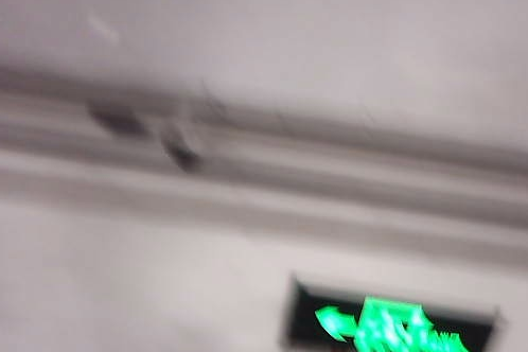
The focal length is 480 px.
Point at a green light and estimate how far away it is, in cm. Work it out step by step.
Position in the image: (397, 329)
Endpoints: (319, 321), (461, 343)
Apparent size = √((461 − 319)² + (343 − 321)²) = 144 px
True size ≈ 26.6 cm
Distance from the camera = focal length × true size / apparent size = 480 × 26.6 / 144 = 88.7 cm
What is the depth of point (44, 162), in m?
0.773
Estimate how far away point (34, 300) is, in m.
0.877
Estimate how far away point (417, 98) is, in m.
0.412
